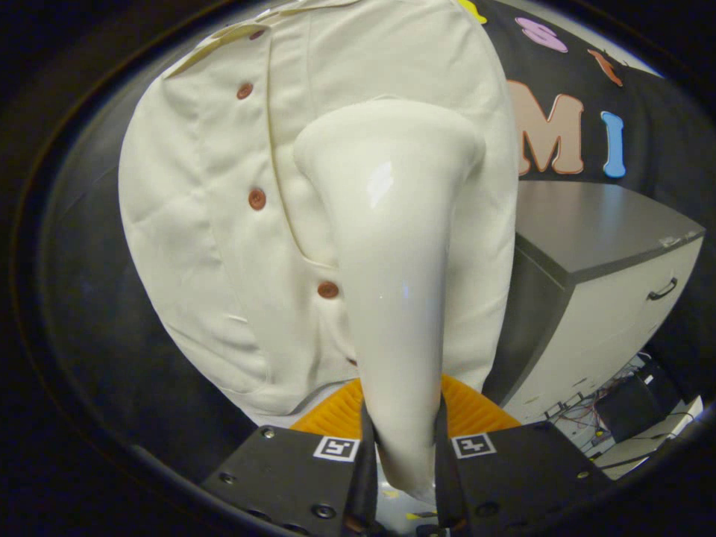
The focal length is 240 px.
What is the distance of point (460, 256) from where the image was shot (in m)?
0.153

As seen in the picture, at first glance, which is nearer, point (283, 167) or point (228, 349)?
point (283, 167)

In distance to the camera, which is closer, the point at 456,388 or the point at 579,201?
the point at 456,388

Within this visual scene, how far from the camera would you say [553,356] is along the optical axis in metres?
0.177

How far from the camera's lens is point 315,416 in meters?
0.091

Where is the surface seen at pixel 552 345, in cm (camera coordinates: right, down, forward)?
(17.8, 8.4, 16.4)

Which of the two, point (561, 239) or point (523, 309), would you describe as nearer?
point (561, 239)

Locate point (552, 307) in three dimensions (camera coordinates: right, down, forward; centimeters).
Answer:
(14.7, 3.4, 14.1)

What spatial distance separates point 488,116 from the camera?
11.0 centimetres

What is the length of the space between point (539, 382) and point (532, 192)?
1.027ft

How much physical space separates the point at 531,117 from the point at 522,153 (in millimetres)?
125

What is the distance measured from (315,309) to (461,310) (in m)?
0.107

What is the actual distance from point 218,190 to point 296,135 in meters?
0.069

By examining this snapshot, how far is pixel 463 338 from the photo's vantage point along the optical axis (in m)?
0.171

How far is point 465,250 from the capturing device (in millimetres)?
151

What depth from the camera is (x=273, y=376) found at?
8.64 inches

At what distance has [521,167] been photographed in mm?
456

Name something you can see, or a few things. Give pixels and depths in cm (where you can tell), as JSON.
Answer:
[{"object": "garment steamer", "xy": [391, 268]}, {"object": "cream shirt", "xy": [223, 224], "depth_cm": 15.5}, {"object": "grey cabinet", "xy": [596, 283], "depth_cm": 12.1}, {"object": "button placket", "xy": [256, 198], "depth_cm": 14.5}]
